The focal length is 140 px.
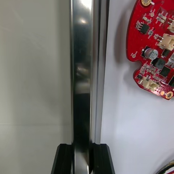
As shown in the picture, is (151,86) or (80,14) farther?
(151,86)

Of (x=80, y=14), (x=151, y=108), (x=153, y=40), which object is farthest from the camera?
(x=151, y=108)

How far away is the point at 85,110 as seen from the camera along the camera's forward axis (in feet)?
0.27

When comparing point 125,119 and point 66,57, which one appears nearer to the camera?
point 66,57

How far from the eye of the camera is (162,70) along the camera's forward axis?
10.6 cm

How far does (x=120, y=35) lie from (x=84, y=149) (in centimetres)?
8.1

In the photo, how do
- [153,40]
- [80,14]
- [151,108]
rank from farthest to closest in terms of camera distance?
[151,108] > [153,40] > [80,14]

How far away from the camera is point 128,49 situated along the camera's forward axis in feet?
0.31

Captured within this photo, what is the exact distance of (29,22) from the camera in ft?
0.32

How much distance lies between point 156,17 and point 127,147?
0.367 feet

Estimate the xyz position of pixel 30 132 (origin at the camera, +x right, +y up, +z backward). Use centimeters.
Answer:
(-5.1, -4.0, -12.9)

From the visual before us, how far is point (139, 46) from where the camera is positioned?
3.76 inches

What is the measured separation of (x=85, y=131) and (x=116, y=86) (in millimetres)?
46

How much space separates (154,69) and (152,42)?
2.0cm

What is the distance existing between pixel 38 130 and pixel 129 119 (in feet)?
0.27

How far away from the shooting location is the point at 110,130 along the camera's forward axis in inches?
5.12

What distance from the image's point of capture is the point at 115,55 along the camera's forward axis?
106 mm

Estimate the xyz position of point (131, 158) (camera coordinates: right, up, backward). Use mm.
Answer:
(43, -69, -143)

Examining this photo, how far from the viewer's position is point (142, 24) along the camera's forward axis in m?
0.09

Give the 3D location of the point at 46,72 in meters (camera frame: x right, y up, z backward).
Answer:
(-0.032, 0.011, -0.110)

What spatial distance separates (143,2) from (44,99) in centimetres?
9.9

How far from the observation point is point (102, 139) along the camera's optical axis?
5.23 inches

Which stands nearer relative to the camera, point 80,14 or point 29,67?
point 80,14
